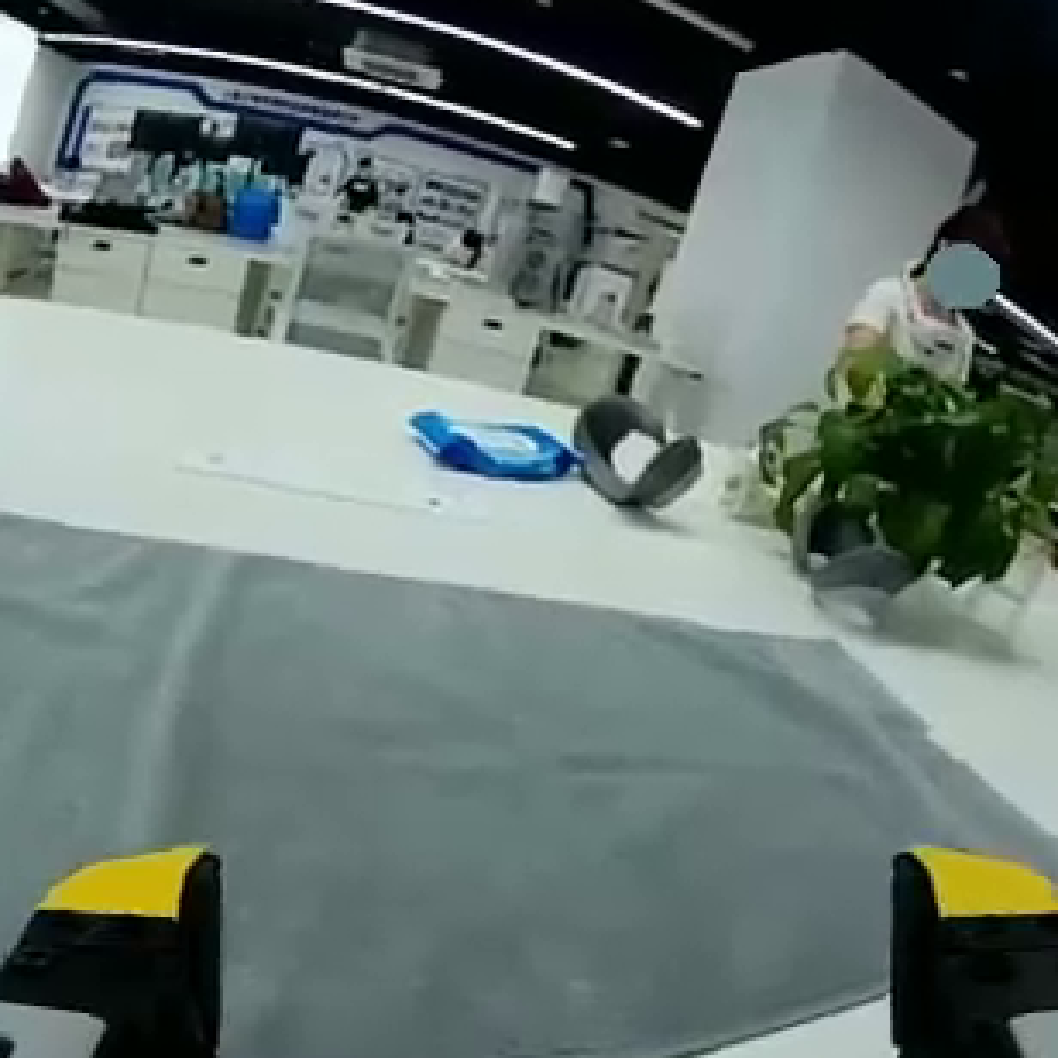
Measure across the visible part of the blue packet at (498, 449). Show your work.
Actual size ~ 18.1 cm
Opposite edges: (421, 440), (575, 458)
Size in the image = sqrt((575 - 421)**2 + (458 - 440)**2) = 155 px
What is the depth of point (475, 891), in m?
0.26
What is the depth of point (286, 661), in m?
0.35
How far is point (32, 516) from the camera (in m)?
0.37
